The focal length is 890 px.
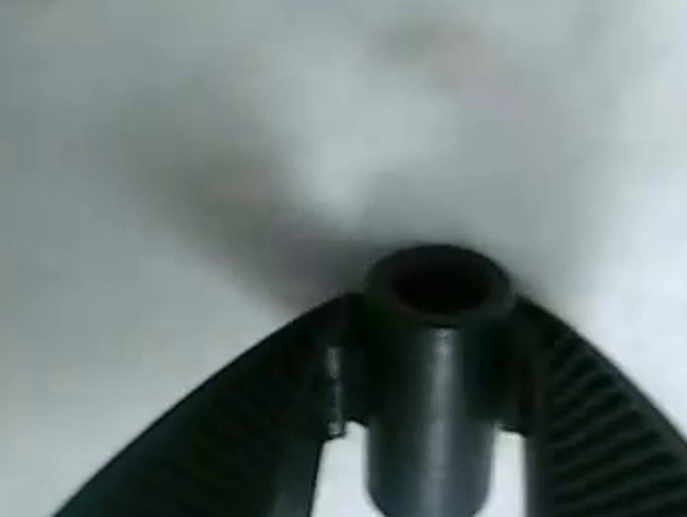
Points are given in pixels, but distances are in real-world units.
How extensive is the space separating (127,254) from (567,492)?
0.089 meters

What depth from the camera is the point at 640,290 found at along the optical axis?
142mm

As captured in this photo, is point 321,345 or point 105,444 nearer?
point 321,345

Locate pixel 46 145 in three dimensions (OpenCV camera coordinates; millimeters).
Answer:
(-46, -18, 145)

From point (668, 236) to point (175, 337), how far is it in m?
0.086

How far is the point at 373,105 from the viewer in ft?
0.432

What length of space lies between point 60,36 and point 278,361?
5.7 cm

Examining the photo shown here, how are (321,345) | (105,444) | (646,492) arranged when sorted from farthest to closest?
1. (105,444)
2. (321,345)
3. (646,492)

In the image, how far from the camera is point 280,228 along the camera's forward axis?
14.7cm

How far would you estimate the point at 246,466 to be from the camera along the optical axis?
4.00 inches

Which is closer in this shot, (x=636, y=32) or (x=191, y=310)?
(x=636, y=32)

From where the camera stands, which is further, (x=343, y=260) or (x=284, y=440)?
(x=343, y=260)

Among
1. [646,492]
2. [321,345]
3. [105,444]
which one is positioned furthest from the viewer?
[105,444]

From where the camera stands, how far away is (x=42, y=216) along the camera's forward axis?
15.2 centimetres

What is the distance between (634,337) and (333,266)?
5.2 cm

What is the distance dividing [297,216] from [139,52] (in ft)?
0.113

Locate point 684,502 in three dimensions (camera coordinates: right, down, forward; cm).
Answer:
(3.5, 2.5, 9.2)

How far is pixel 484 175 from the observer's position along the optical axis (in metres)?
0.135

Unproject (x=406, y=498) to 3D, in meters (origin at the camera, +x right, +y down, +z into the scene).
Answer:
(0.010, 0.036, 0.138)

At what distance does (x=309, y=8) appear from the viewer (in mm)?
125

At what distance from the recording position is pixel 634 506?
0.091 metres

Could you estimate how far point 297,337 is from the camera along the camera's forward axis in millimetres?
126
